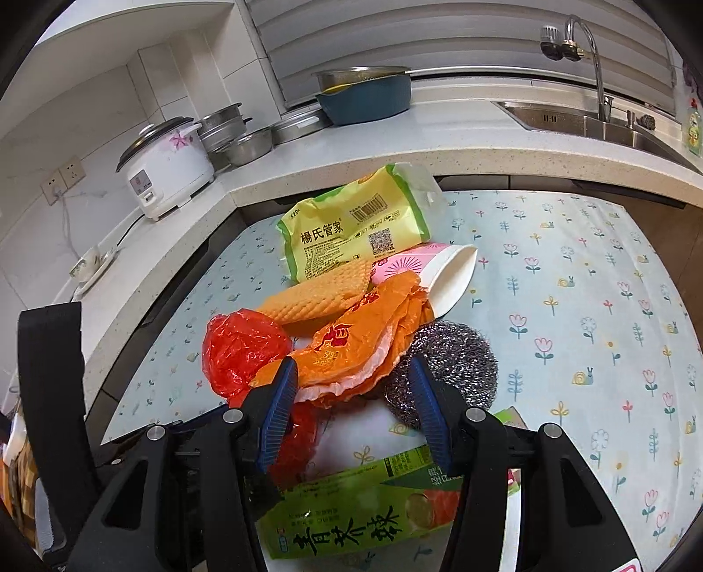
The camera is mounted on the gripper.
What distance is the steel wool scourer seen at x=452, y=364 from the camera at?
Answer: 14.8 centimeters
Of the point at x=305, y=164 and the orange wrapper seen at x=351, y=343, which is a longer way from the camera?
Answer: The point at x=305, y=164
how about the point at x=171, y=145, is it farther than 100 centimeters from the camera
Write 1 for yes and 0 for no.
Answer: 0
